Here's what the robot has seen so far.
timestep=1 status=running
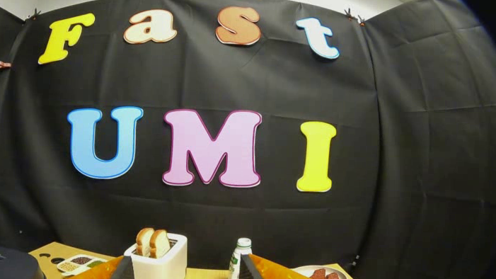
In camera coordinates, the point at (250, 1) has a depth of 39.0 inches.
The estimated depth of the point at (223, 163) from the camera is 32.6 inches.
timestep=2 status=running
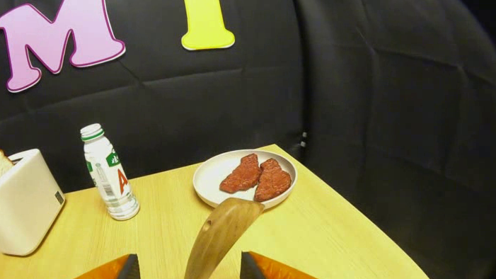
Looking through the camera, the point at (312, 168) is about 35.2 inches away.
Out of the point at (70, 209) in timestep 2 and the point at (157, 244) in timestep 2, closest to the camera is the point at (157, 244) in timestep 2.
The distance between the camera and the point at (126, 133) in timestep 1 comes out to 29.9 inches.
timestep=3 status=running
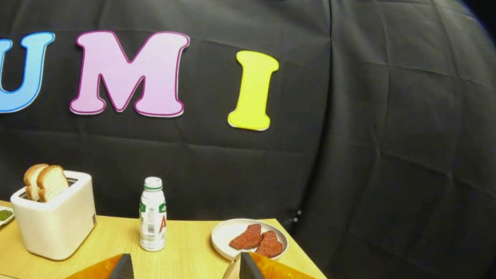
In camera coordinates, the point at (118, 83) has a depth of 23.2 inches.
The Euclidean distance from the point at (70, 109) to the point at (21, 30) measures 16.3 inches.
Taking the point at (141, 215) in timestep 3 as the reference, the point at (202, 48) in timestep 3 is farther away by 10.3 inches.
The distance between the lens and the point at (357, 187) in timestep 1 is 36.7 inches.
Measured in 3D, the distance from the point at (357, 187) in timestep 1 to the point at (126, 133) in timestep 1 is 39.4 inches.
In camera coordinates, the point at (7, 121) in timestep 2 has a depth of 14.2 inches.
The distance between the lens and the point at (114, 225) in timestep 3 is 19.8 inches.
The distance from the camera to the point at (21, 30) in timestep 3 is 14.9 inches.
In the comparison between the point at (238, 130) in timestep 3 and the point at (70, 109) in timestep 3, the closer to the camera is the point at (70, 109) in timestep 3.
